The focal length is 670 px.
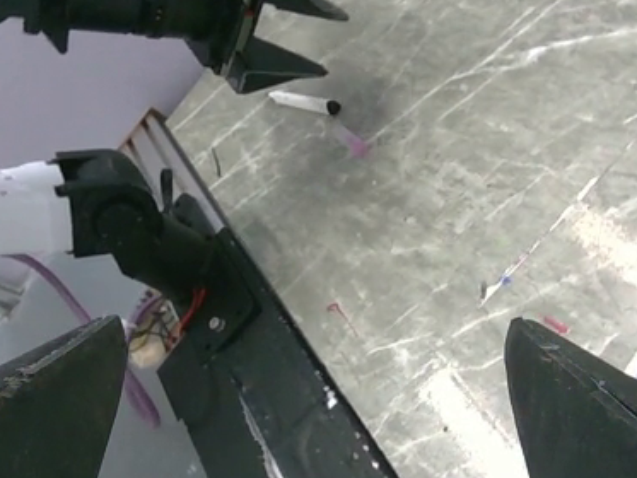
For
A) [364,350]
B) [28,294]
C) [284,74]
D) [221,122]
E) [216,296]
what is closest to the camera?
[364,350]

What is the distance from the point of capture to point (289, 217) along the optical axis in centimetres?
57.2

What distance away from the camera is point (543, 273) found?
394 millimetres

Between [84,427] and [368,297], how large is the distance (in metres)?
0.36

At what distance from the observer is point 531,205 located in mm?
420

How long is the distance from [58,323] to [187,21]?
41.5 centimetres

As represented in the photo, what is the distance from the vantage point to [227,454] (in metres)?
0.49

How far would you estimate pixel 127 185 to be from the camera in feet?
1.67

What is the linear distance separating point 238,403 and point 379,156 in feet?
0.72

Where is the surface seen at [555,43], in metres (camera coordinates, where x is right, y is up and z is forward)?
(0.166, 0.137, 0.465)

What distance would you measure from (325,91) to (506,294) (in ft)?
0.96

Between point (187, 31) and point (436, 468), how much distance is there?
13.52 inches

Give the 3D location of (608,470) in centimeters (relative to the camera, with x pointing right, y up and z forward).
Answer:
(4.1, -3.2, 9.2)

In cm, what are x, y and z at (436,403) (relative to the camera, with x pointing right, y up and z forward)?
(7.1, -10.0, 40.3)

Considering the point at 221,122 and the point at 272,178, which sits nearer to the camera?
the point at 272,178

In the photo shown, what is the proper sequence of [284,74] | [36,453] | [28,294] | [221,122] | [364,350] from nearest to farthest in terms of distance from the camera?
[36,453], [364,350], [284,74], [221,122], [28,294]

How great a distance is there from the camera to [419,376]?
0.42 meters

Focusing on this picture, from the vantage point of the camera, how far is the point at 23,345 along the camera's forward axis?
78.2 cm

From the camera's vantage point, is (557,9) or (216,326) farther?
(216,326)

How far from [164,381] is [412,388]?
0.25m

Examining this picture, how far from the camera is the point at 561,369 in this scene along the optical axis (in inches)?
4.40

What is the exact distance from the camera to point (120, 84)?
0.80m
